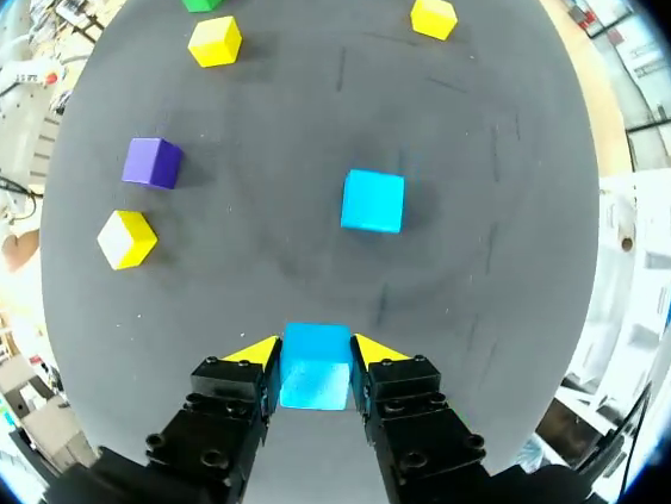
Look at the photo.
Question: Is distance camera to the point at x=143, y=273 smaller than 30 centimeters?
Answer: yep

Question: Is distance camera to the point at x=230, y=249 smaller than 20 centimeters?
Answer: yep

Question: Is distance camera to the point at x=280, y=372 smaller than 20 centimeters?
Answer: yep

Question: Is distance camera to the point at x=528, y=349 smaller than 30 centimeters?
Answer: yep

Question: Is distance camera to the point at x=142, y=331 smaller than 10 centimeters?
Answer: nope

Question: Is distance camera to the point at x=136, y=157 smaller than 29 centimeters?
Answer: yep

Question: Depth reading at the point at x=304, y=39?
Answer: around 14.3 centimeters

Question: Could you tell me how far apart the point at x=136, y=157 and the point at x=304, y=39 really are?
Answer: around 15.1 centimeters

